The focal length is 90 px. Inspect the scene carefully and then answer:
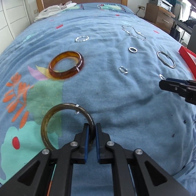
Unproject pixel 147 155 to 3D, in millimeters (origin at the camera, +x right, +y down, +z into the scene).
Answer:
(42, 46, 56)

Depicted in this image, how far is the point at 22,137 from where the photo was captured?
0.103 meters

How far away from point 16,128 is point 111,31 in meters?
0.364

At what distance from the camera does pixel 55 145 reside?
0.104 meters

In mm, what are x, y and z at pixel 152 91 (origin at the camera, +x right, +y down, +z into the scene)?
(99, -13, 147)

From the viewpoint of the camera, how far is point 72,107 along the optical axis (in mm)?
119

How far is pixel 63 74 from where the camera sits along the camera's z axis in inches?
6.05

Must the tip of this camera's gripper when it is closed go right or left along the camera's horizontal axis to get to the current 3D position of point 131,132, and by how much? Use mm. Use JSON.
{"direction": "right", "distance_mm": 54}

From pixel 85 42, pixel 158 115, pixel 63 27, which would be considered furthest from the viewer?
pixel 63 27

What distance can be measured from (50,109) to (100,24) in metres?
0.376

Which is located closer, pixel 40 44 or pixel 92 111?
pixel 92 111

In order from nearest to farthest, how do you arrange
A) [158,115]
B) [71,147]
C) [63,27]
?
1. [71,147]
2. [158,115]
3. [63,27]

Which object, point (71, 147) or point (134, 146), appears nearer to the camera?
point (71, 147)

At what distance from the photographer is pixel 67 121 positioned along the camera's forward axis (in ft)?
0.399

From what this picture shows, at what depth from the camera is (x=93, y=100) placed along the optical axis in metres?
0.136

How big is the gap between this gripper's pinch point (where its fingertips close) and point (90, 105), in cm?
2.9

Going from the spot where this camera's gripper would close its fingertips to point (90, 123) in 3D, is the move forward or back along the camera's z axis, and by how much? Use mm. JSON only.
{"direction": "back", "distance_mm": 18}

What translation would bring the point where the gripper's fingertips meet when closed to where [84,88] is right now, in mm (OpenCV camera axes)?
(-13, -56, 17)

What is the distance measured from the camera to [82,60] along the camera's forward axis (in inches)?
6.65

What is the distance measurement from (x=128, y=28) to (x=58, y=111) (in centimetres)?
40.6

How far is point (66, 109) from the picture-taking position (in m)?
0.129

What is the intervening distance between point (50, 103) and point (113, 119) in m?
0.099

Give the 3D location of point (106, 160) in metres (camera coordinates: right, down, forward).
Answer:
(0.008, 0.049, 0.062)

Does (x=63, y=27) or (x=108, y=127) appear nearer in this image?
(x=108, y=127)

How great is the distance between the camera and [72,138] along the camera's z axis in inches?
4.33

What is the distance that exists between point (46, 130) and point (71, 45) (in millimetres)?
204
